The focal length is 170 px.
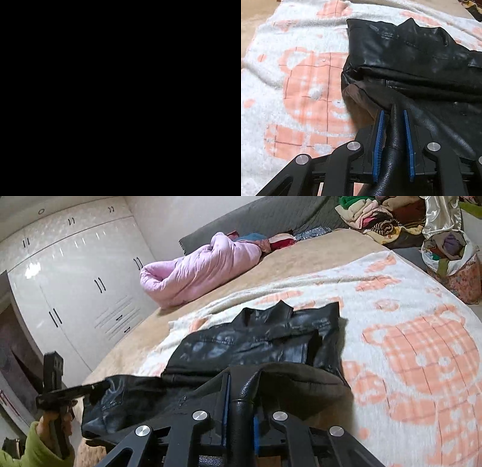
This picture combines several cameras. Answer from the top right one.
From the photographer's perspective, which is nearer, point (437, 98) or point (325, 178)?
point (325, 178)

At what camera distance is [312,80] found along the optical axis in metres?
0.28

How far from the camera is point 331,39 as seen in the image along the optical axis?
36.4cm

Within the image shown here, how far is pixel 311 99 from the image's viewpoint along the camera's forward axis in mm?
257

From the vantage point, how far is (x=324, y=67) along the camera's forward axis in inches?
12.05

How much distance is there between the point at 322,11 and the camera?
0.43 m

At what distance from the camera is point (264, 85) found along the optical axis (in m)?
0.25

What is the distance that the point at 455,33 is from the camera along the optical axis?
55.3cm

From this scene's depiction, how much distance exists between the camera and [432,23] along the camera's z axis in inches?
21.90

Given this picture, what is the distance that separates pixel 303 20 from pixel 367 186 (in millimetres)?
391

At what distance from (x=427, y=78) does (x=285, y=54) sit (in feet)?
0.93

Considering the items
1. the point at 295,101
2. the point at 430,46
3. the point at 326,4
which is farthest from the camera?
the point at 326,4

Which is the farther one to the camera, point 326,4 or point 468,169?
point 326,4

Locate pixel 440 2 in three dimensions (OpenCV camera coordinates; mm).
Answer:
(476, -591, 826)

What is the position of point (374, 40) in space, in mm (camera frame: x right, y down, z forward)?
(25, -118, 327)

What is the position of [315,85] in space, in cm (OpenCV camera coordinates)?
(-7.8, -2.0, 27.6)

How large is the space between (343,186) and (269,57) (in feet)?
1.03

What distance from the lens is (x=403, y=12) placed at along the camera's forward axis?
549mm

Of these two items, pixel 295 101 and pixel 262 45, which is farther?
pixel 262 45

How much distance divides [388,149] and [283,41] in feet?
1.09

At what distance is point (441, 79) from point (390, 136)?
24.7 centimetres

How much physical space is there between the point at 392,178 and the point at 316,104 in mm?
187

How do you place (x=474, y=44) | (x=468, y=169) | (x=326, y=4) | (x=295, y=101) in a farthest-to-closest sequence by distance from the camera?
1. (x=474, y=44)
2. (x=326, y=4)
3. (x=295, y=101)
4. (x=468, y=169)
